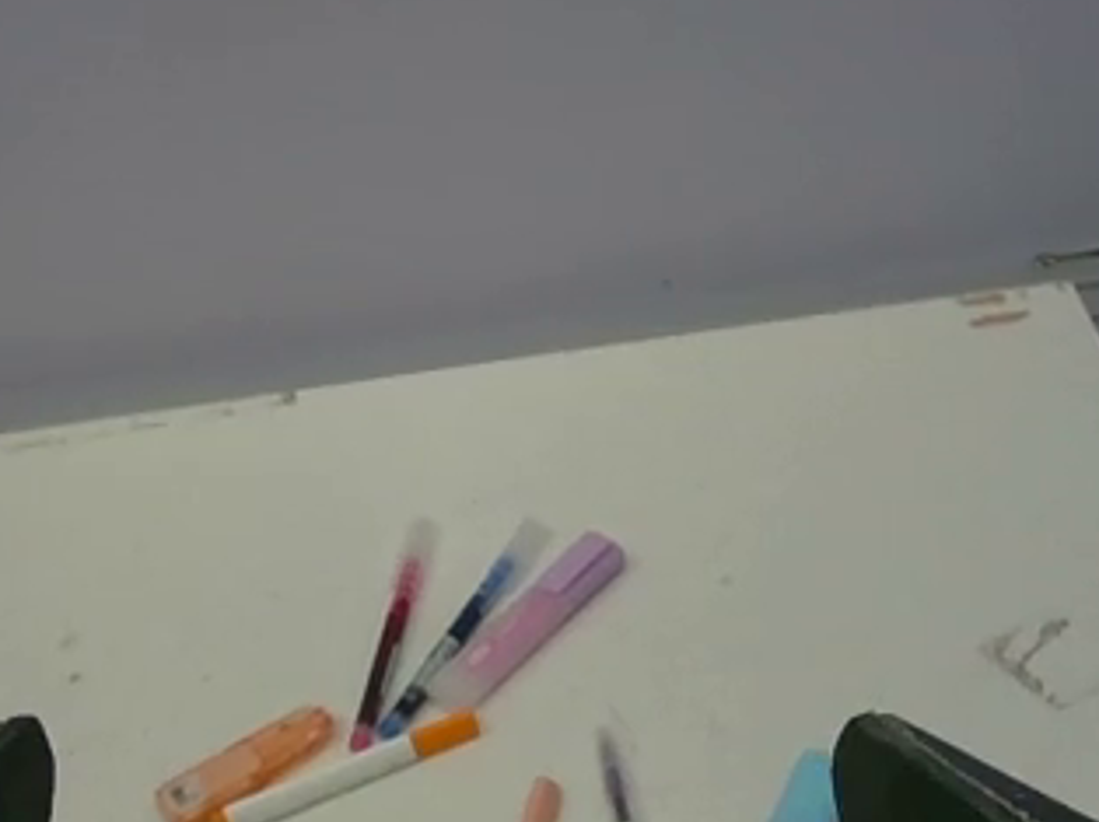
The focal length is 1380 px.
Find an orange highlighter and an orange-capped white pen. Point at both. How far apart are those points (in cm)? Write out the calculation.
Orange highlighter: pixel (246, 771), depth: about 60.7 cm
Orange-capped white pen: pixel (351, 771), depth: about 60.5 cm
Gap across the image: about 4.6 cm
Depth gap = 60.7 - 60.5 = 0.2 cm
Straight-line distance = sqrt(gap across the image^2 + depth gap^2) = sqrt(4.6^2 + 0.2^2) = 4.6 cm
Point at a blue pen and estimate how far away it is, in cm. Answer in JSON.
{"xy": [463, 627], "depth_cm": 65.4}
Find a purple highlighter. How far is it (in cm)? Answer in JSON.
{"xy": [537, 613], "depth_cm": 64.4}
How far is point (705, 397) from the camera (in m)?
0.743
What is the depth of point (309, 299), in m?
0.817
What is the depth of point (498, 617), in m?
0.653
